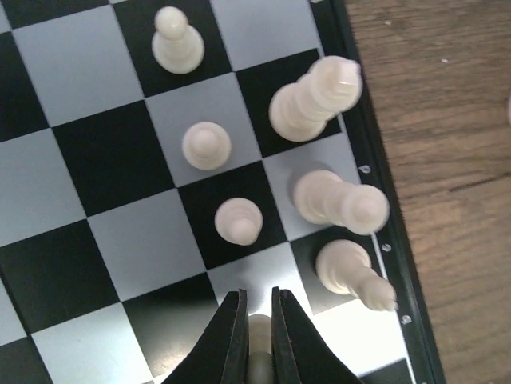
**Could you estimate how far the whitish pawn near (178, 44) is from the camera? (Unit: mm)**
Approx. 94 mm.

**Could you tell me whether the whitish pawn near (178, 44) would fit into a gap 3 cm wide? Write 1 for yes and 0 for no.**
1

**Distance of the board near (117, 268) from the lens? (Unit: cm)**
Approx. 10.9 cm.

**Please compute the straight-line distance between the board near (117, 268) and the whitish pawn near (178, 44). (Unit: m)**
Approx. 0.077 m.

